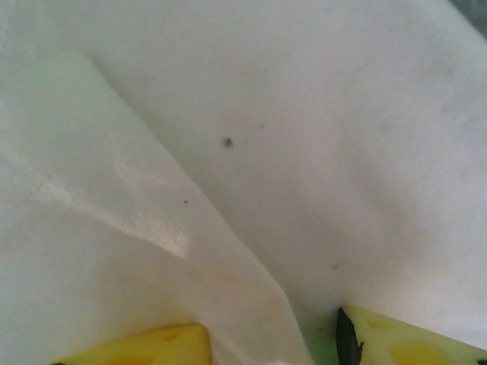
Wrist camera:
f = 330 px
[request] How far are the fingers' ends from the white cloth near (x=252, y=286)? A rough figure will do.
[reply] 0.02 m.
